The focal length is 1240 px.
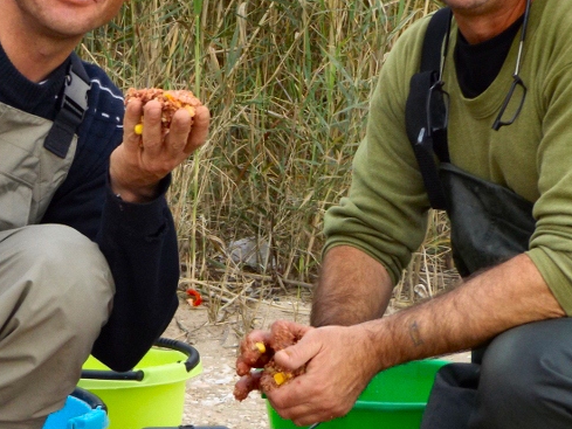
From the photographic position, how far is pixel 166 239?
2419 mm

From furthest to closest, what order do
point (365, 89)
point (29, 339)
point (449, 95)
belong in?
1. point (365, 89)
2. point (449, 95)
3. point (29, 339)

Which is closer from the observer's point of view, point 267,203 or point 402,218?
point 402,218

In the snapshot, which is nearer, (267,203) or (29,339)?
(29,339)

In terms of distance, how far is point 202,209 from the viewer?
4.64 m

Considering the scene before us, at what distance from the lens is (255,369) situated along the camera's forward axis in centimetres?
252

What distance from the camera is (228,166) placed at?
4.71 m

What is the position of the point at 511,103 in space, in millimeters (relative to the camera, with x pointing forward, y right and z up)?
(2511, 449, 222)

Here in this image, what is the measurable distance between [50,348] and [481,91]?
1031 millimetres

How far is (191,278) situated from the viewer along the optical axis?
4.47 metres

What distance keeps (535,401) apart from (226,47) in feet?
8.80

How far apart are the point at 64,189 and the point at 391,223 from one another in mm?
743

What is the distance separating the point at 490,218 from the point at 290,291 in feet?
6.92

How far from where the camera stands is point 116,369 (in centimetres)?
264

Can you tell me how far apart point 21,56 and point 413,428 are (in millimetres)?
1272

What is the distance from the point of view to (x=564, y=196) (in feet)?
7.58

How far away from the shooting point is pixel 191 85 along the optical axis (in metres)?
4.53

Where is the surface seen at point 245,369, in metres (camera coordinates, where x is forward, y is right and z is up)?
(2.43, -0.08, -0.30)

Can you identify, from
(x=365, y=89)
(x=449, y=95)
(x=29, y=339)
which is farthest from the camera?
(x=365, y=89)

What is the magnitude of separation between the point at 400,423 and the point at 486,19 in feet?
3.21

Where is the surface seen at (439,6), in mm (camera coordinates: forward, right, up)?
(4676, 573, 780)

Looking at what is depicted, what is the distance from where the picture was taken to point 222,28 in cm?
469

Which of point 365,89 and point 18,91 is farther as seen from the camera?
point 365,89
